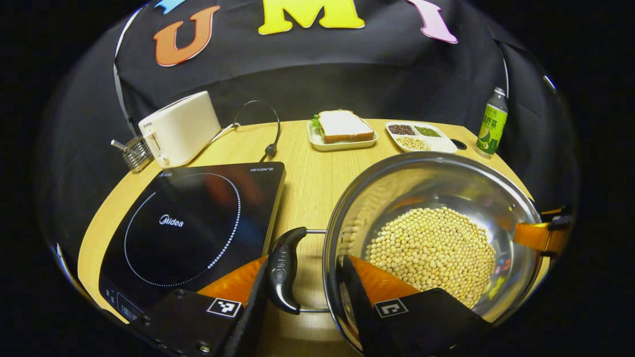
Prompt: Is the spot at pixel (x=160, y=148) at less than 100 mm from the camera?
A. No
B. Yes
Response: A.

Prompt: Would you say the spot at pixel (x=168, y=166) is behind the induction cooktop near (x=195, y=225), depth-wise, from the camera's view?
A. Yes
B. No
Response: A.

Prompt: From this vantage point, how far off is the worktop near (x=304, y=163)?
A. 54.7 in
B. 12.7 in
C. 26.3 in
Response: B.

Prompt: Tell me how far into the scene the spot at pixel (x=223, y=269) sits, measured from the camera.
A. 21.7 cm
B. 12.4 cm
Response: B.

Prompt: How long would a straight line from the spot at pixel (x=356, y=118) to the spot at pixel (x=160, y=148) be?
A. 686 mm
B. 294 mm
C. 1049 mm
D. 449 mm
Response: D.

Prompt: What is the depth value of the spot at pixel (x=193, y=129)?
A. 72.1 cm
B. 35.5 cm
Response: B.

